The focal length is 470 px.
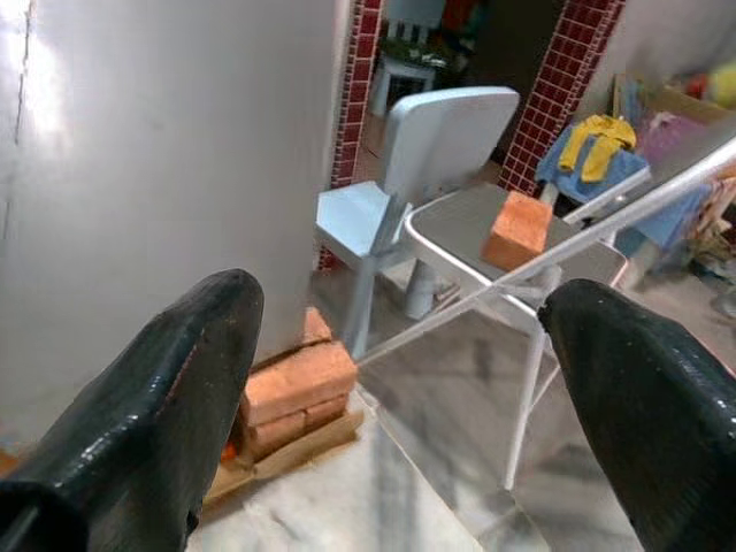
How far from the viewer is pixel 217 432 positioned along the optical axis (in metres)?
0.08

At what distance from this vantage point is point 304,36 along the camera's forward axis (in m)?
0.53

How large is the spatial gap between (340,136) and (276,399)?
654 millimetres

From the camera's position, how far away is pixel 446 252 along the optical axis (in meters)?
0.85

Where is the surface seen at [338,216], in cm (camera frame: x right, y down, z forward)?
(-6.9, -11.9, 107.2)

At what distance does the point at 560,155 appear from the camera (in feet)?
5.34

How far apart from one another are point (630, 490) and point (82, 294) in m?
0.59

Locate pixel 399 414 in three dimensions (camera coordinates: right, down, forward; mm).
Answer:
(69, 324, 1035)

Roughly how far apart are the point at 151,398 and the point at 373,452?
96.7 centimetres

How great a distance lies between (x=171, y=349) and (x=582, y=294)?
76 millimetres

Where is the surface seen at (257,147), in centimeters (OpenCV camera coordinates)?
(-13.7, -14.8, 57.2)

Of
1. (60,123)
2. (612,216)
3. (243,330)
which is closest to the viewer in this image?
(243,330)

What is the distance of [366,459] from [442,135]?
0.65 meters

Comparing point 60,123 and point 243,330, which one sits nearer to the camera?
point 243,330

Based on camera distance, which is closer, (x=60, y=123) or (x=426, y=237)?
(x=60, y=123)

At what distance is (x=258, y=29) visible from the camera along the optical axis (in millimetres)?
494

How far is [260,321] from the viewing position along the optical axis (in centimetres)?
10.8

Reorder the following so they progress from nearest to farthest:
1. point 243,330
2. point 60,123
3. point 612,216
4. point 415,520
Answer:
point 243,330 < point 60,123 < point 612,216 < point 415,520

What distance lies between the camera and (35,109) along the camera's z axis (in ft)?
1.35

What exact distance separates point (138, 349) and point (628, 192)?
3.502 ft

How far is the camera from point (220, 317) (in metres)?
0.08

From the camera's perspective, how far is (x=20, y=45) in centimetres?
38.1
